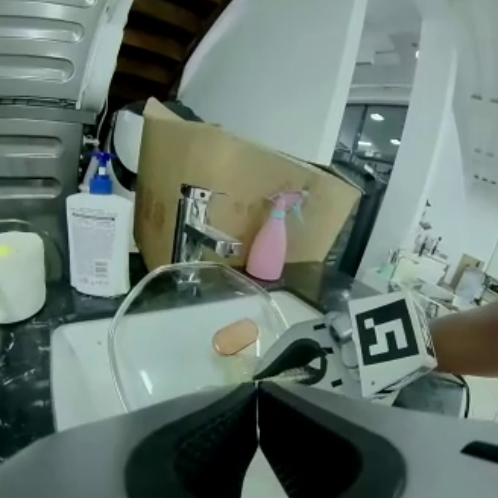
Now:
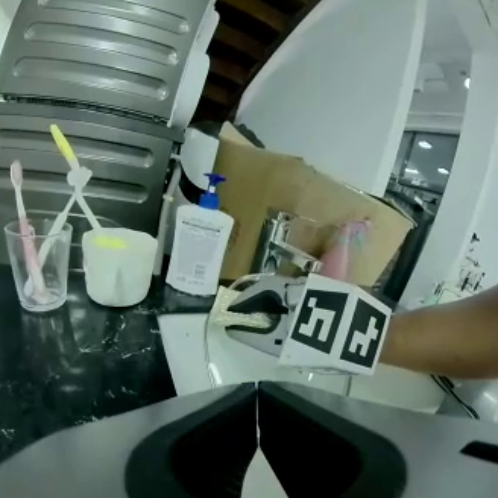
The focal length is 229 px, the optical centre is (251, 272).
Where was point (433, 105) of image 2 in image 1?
[384, 77]
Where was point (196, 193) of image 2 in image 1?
[130, 179]
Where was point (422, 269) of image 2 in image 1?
[377, 239]
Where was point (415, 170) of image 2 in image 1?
[368, 143]
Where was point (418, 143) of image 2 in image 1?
[370, 116]
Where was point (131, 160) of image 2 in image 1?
[40, 151]
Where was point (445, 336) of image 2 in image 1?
moved
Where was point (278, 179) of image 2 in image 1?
[197, 152]
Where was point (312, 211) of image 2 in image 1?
[238, 185]
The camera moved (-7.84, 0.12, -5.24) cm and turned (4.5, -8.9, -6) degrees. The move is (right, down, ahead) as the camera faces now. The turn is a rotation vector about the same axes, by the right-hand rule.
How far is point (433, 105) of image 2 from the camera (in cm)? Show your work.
In image 1: (384, 77)
Lens distortion: too large to triangulate
Depth by eye ≈ 349.8 cm
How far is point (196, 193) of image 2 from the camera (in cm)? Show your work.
In image 1: (130, 179)
Lens distortion: too large to triangulate
Depth by eye ≈ 125.2 cm
